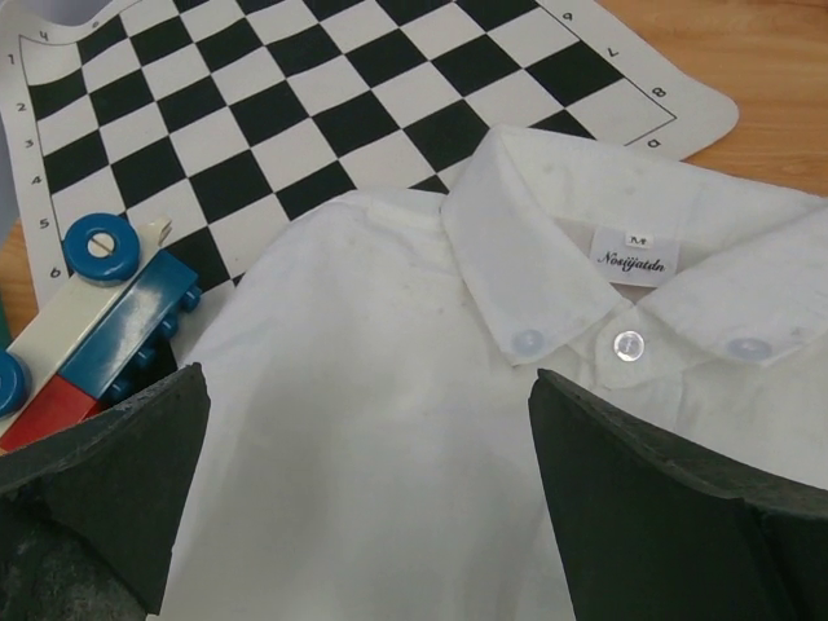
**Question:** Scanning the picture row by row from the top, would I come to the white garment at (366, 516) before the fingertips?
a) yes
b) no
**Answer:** b

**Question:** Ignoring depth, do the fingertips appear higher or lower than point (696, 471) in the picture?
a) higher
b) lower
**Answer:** a

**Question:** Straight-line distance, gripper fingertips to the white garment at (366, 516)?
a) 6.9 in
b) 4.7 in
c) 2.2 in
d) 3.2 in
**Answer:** c

